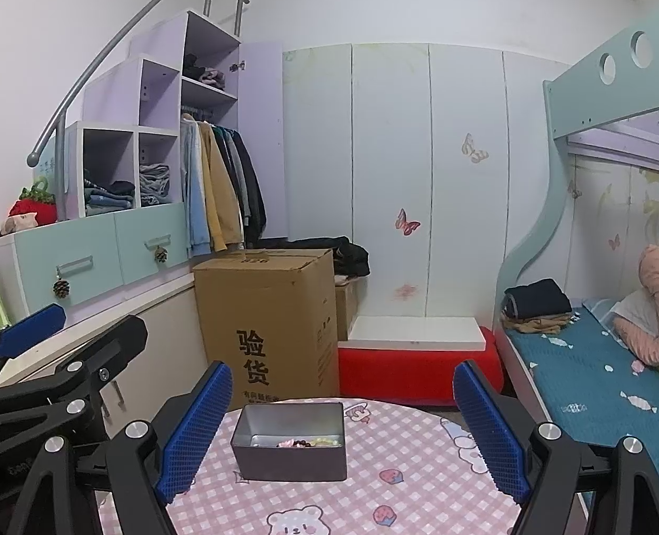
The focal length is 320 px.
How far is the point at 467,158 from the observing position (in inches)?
56.89

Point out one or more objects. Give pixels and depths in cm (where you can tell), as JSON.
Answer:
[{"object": "tall cardboard box", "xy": [269, 321], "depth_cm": 106.2}, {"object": "pink checked cloth", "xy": [396, 531], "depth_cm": 27.1}, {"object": "grey metal tin", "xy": [290, 464], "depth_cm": 35.1}, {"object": "bunk bed", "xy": [631, 400]}]

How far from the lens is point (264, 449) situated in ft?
1.137

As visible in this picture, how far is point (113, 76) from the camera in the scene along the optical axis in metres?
0.890

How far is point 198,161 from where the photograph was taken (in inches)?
46.88

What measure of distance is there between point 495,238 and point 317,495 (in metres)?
1.508

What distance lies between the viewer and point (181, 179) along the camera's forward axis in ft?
3.911

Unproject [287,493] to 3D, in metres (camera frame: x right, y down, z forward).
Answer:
(-0.057, 0.286, 0.340)

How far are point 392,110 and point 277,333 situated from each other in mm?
1193

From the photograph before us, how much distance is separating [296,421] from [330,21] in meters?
1.863

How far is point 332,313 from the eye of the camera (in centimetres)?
129.4

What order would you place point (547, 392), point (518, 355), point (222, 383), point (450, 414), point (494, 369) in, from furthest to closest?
point (450, 414)
point (494, 369)
point (518, 355)
point (547, 392)
point (222, 383)

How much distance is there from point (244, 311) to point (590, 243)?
68.59 inches

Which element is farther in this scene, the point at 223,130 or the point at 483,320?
the point at 483,320

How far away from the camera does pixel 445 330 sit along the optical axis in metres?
1.481

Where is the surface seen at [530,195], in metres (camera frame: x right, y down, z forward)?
(1.011, -0.373, 1.398)

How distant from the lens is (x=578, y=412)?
713 mm

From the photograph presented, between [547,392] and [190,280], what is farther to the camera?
[190,280]
